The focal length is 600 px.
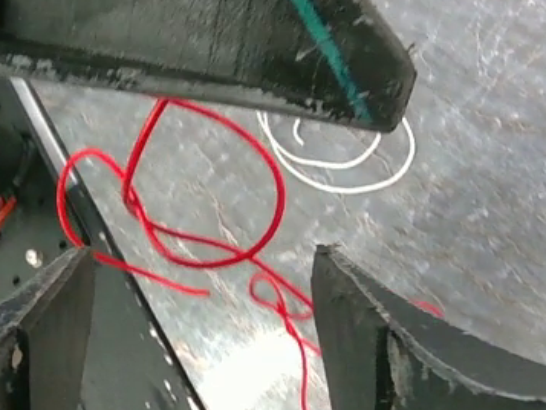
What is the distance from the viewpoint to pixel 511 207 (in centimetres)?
31.7

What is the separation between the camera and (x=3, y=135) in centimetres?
38.6

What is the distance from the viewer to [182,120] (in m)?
0.394

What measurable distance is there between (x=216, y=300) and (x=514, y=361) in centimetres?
27.1

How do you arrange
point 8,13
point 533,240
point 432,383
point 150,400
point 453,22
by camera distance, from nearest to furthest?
1. point 432,383
2. point 8,13
3. point 533,240
4. point 150,400
5. point 453,22

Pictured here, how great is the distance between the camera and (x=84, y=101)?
0.424 m

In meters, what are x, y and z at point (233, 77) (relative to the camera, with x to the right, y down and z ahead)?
(-0.007, -0.022, 0.102)

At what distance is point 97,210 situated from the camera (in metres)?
0.392

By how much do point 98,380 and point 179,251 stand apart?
89mm

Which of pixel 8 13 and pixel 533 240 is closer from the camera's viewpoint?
pixel 8 13

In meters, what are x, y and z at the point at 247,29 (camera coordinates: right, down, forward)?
(-0.004, -0.029, 0.099)

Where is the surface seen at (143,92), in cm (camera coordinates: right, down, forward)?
(-2.2, -1.9, 9.9)

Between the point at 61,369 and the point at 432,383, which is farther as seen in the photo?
the point at 61,369

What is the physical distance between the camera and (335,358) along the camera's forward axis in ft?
0.407

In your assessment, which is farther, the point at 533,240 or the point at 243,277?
the point at 243,277

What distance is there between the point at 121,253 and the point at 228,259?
2.89 inches

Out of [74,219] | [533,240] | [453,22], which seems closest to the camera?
[533,240]

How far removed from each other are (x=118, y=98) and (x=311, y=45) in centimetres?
34.0

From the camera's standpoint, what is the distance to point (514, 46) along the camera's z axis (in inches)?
13.64

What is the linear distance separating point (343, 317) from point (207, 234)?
25.0 centimetres

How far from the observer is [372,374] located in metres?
0.098

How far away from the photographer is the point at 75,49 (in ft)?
0.326

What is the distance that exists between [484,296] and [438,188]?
0.199 ft
